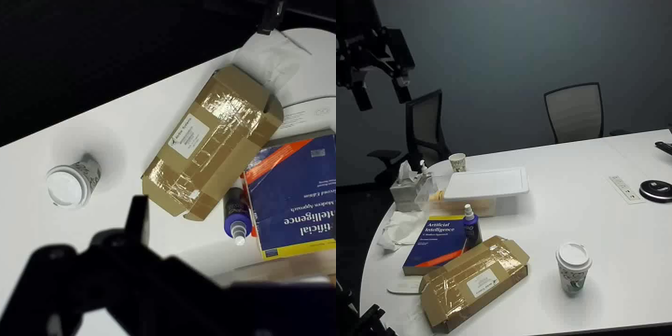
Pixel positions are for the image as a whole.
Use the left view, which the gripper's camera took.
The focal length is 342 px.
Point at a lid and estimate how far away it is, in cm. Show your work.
Location: (65, 187)
Edge pixels: (48, 192), (82, 185)
Apparent span = √((82 - 48)² + (192 - 185)²) = 35 px
Physical span ≈ 7.0 cm
Distance from the camera = focal length · physical span / apparent span = 342 · 7.0 / 35 = 68.4 cm
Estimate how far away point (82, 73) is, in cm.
142.5
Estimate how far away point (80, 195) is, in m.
0.660
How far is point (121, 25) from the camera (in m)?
1.358
